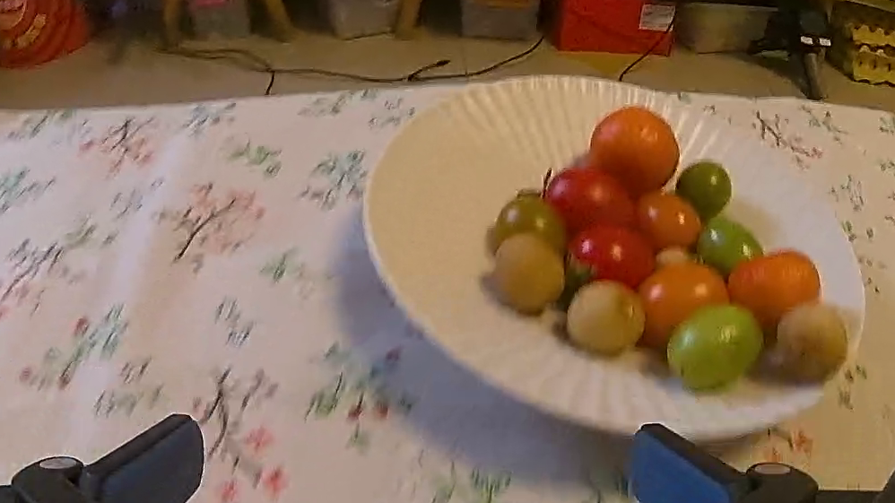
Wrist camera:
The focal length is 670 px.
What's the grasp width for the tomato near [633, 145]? 4.0 cm
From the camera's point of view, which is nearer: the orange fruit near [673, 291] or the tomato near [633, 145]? The orange fruit
